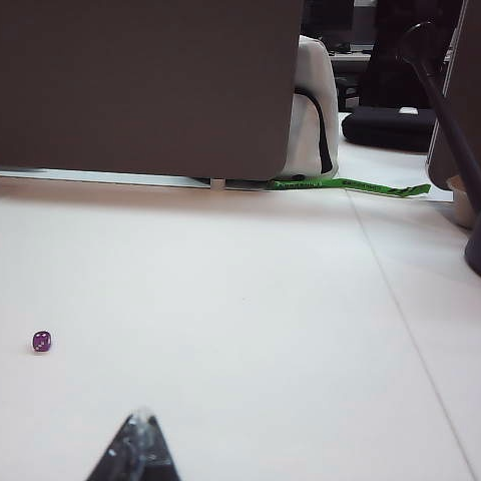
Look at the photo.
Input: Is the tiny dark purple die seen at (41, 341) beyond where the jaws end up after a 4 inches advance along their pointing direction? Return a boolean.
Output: true
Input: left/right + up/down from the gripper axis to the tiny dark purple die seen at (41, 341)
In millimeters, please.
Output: 109 to the left and 178 down
